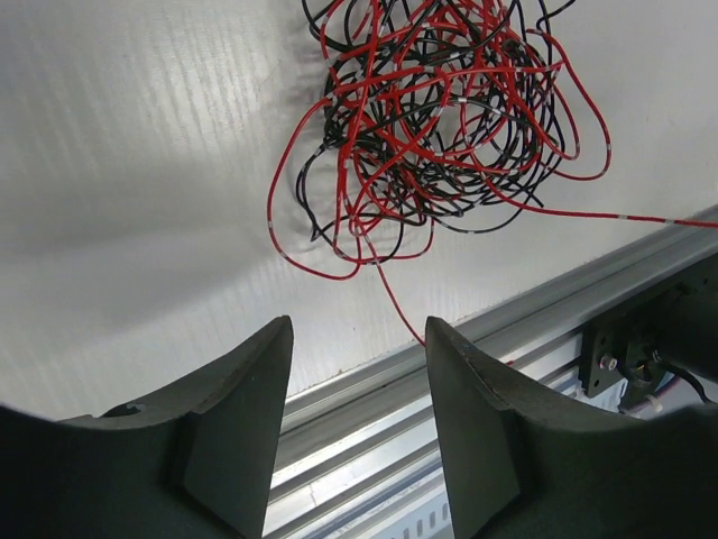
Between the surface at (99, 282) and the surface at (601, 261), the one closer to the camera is the surface at (99, 282).
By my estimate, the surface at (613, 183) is 26.9 centimetres from the camera.
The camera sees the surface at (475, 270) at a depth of 24.1 centimetres.
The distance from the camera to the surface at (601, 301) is 31.4 centimetres.
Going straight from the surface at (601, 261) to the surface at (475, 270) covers 12.6 centimetres.
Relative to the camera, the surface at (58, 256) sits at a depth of 14.9 centimetres.
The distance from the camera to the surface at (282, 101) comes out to 16.3 centimetres.
